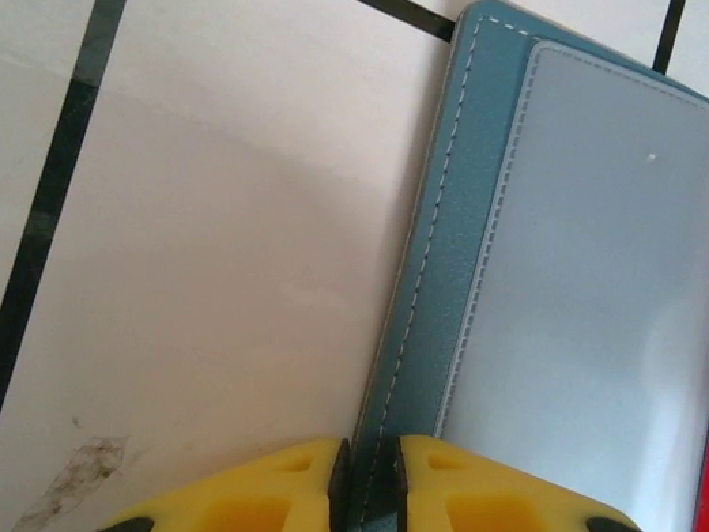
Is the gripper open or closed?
Nearly closed, with a narrow gap.
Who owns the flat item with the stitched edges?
Can't tell from the photo.
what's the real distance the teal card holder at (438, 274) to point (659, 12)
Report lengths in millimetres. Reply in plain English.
~73 millimetres
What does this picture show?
A yellow gripper with dark tips is at the edge of a flat, stitched teal item with a clear plastic window, lying on a pale surface with black lines.
